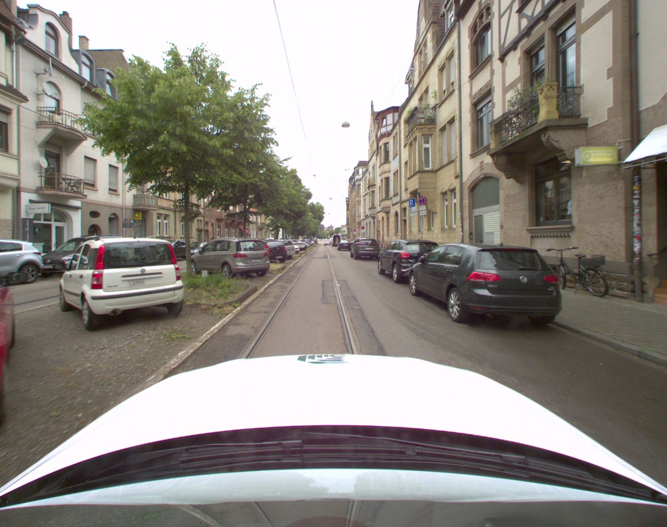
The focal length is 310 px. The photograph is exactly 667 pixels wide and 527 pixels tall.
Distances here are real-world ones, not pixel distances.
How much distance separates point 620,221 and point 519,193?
3634 mm

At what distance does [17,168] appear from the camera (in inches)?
542

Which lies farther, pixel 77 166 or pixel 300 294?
pixel 77 166

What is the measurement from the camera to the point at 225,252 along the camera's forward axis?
11455 millimetres

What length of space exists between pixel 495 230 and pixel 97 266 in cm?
1303

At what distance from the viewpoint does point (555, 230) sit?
8895 mm

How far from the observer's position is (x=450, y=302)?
621 cm

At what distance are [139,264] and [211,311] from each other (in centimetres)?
163

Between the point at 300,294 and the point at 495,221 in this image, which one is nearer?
the point at 300,294

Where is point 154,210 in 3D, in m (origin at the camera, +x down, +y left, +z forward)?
(-4.43, 15.27, 25.18)

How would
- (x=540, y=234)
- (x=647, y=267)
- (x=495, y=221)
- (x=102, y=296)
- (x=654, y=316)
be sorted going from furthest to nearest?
(x=495, y=221), (x=540, y=234), (x=647, y=267), (x=654, y=316), (x=102, y=296)

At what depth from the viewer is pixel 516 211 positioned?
10655 millimetres

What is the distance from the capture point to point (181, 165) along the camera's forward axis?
8.68 m

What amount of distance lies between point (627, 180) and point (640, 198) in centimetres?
44

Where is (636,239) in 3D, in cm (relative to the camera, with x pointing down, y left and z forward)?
(-52, -648, 696)

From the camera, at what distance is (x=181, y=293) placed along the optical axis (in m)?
5.85

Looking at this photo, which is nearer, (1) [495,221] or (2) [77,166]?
(1) [495,221]

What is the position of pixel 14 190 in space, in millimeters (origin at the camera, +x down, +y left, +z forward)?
(-3535, 15712, 14148)

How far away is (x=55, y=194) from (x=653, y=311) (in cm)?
2338

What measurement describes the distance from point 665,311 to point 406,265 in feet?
18.8

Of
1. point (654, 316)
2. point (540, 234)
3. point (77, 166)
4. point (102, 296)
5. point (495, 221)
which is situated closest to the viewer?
point (102, 296)

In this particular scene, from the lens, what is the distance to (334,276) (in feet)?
40.9

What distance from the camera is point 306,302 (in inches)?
291
